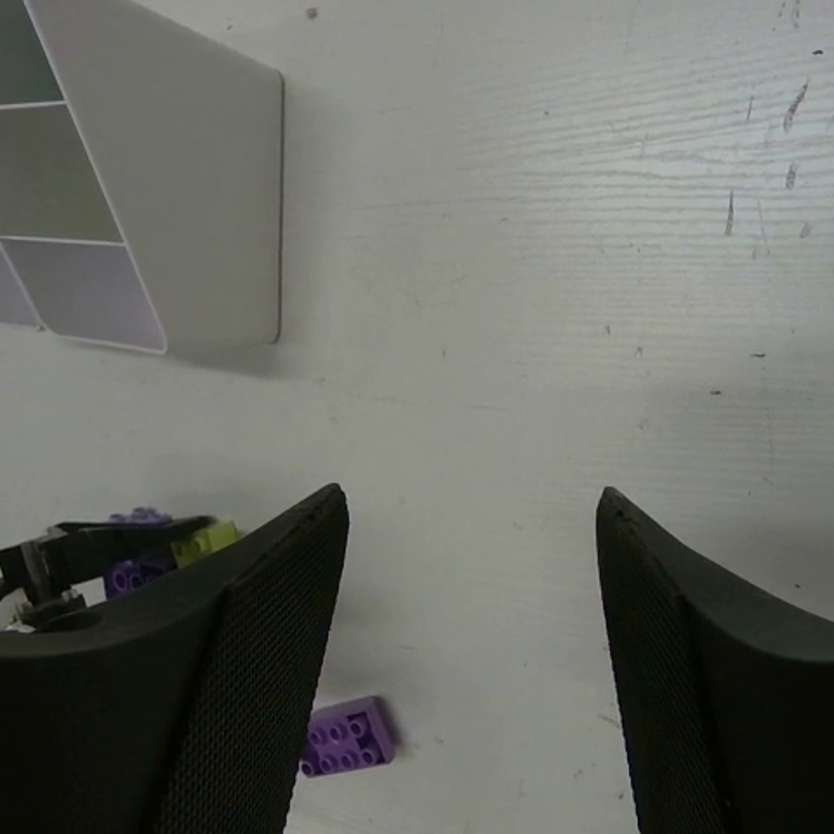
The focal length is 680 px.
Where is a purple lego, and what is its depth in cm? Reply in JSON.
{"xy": [346, 734], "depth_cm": 36.7}
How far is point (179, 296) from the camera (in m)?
0.305
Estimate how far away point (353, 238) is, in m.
0.341
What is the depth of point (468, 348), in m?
0.321
